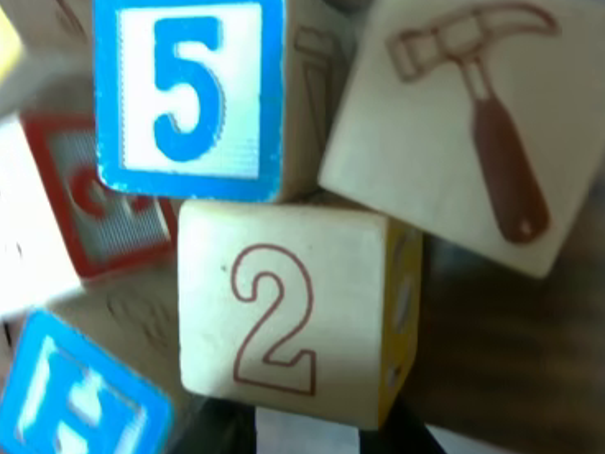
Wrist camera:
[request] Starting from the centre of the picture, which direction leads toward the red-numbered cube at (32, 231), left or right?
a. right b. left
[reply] b
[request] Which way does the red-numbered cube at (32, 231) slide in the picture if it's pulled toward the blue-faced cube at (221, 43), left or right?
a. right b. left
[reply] a
